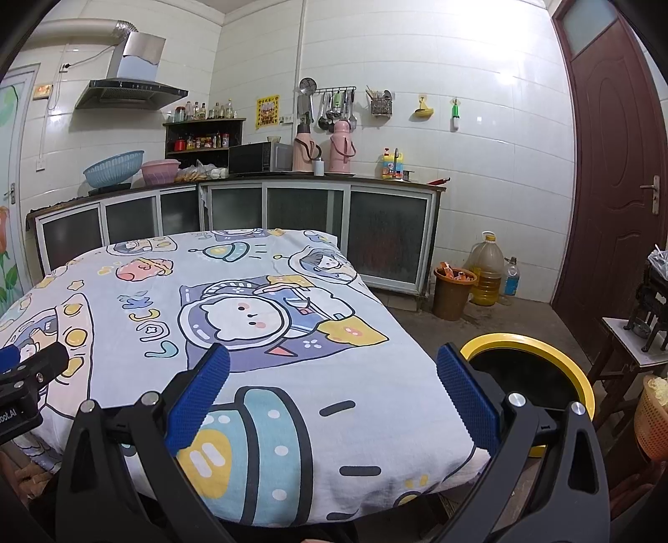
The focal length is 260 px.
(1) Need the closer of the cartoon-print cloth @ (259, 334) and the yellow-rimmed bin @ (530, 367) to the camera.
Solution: the cartoon-print cloth
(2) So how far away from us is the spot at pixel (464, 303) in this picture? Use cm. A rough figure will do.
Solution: ~138 centimetres
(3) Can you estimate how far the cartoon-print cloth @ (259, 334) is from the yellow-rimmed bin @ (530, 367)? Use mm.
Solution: ~490 millimetres
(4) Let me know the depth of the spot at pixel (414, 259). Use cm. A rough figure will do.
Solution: ~140 centimetres
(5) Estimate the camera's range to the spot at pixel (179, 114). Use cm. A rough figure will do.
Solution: ~182 centimetres
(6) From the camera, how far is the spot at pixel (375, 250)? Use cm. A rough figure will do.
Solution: ~147 centimetres
